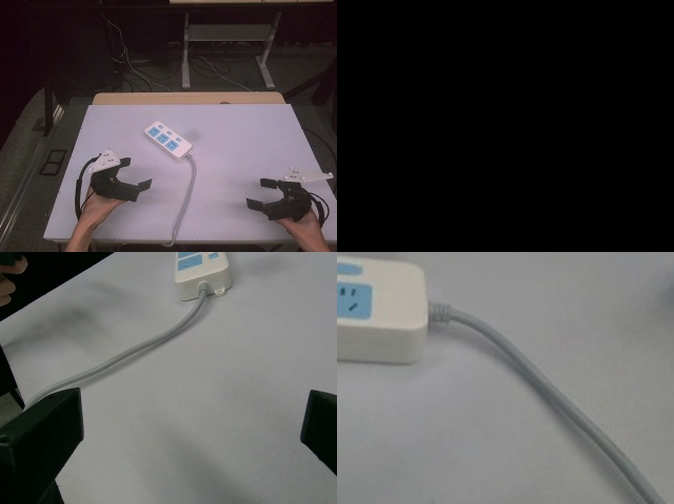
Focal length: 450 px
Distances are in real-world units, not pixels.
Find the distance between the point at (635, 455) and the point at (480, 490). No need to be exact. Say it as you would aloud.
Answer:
Ninety-seven millimetres
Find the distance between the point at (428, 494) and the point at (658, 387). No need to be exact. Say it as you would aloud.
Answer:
One hundred seventy-nine millimetres
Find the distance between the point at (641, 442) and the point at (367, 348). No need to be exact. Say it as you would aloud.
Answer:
One hundred sixty-nine millimetres
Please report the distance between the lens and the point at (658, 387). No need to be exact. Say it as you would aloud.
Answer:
Three hundred sixteen millimetres
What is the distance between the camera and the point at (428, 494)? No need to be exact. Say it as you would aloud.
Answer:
Two hundred fourteen millimetres
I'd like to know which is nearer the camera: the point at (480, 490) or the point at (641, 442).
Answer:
The point at (480, 490)
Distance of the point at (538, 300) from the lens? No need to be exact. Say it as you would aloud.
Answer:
Three hundred fifty-four millimetres
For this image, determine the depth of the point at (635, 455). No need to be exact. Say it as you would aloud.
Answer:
Two hundred sixty-seven millimetres
